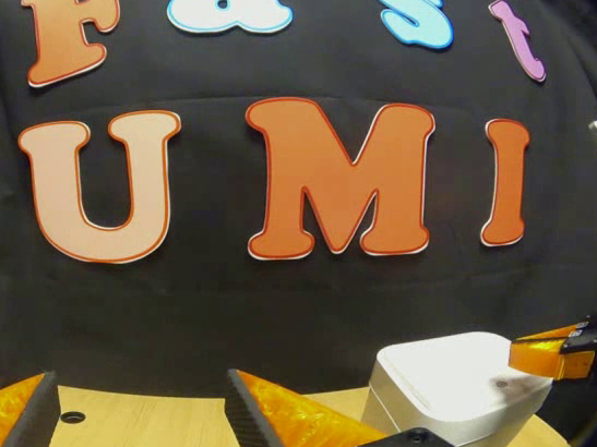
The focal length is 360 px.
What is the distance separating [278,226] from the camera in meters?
0.59

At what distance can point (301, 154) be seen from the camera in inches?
22.82

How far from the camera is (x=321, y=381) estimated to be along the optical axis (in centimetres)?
66.4

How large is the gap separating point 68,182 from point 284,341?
1.732 feet

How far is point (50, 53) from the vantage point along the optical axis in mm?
480

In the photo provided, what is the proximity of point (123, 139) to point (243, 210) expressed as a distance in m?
0.25

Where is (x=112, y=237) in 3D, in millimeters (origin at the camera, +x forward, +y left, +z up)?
(543, 320, -28)

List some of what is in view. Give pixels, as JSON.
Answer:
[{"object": "bin", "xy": [452, 393]}]

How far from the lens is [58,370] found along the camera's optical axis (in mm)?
555

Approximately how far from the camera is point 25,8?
1.497ft

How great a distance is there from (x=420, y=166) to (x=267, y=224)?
12.48 inches

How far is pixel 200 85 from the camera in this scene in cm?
54.0

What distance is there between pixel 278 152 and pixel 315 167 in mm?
68

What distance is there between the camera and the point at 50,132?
0.50 metres

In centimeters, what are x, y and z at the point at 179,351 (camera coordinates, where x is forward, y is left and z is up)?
(59.8, 20.8, -28.0)
